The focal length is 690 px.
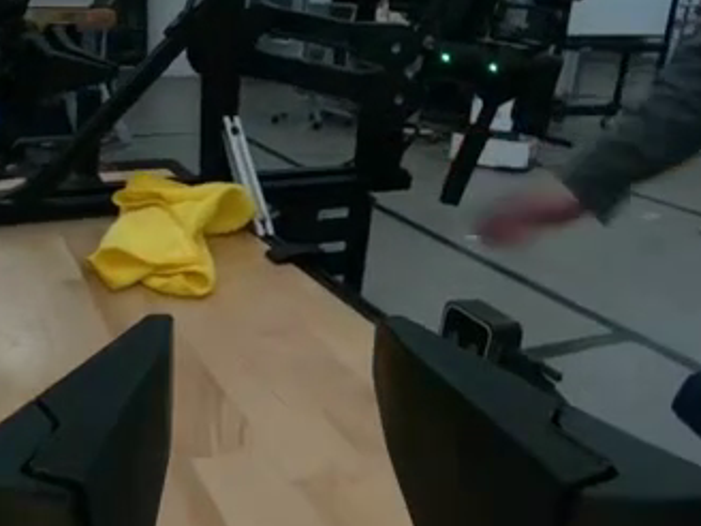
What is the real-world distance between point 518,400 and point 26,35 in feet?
1.87

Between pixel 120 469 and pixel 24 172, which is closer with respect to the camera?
pixel 120 469

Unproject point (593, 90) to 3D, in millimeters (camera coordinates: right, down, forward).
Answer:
(1505, -1099, 4675)

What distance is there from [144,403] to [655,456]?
2.03 inches

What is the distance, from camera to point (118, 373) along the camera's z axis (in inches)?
3.11

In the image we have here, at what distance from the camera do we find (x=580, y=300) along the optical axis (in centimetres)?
248.9

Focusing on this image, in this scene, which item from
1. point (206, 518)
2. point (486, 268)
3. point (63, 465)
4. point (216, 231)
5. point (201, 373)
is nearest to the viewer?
point (63, 465)

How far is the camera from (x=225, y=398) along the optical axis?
42.0 centimetres

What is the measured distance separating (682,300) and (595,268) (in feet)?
1.02

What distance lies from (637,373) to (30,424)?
2194mm

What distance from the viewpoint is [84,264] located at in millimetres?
605

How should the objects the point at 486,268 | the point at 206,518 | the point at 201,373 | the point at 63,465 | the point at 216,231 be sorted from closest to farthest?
the point at 63,465, the point at 206,518, the point at 201,373, the point at 216,231, the point at 486,268

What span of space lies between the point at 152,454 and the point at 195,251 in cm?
52.5

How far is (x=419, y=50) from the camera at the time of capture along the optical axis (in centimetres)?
81.8

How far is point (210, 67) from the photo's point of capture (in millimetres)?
762

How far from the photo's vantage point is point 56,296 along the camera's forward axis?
1.768 ft

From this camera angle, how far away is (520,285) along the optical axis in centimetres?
258.6

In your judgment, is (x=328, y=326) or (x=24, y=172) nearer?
(x=328, y=326)

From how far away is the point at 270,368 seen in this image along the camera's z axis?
46.2cm

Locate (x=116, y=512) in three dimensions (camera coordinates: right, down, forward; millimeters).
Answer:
(-23, 25, 67)

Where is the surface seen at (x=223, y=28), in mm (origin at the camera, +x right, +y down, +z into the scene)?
(-142, -262, 752)

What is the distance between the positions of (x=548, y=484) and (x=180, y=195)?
25.70 inches

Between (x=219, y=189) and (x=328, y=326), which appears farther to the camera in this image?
(x=219, y=189)
